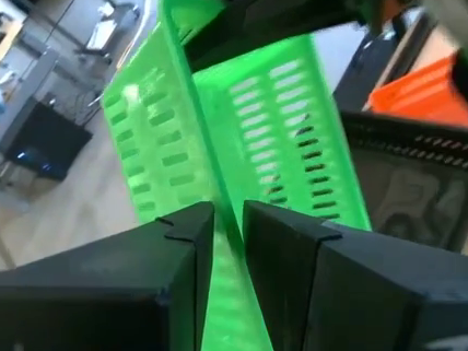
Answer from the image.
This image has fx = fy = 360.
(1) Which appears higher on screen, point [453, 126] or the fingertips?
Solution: Point [453, 126] is higher in the camera image.
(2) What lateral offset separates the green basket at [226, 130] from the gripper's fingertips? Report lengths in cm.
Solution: From here, 1.0 centimetres to the right.
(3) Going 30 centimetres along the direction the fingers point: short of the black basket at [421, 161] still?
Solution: No
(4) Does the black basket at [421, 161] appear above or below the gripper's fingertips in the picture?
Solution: The black basket at [421, 161] appears above the gripper's fingertips in the picture.
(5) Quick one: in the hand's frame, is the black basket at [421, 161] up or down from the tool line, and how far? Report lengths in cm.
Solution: Go 6.0 centimetres down.
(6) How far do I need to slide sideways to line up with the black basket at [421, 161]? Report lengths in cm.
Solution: From here, 20.7 centimetres to the right.
